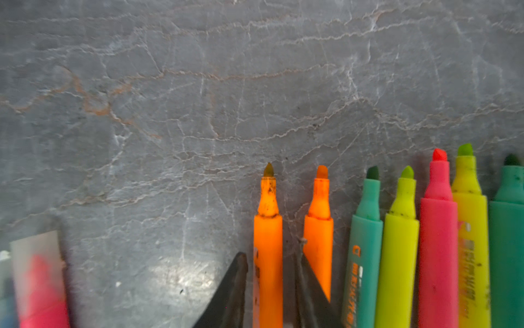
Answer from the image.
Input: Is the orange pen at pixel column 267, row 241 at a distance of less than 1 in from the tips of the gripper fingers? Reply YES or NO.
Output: YES
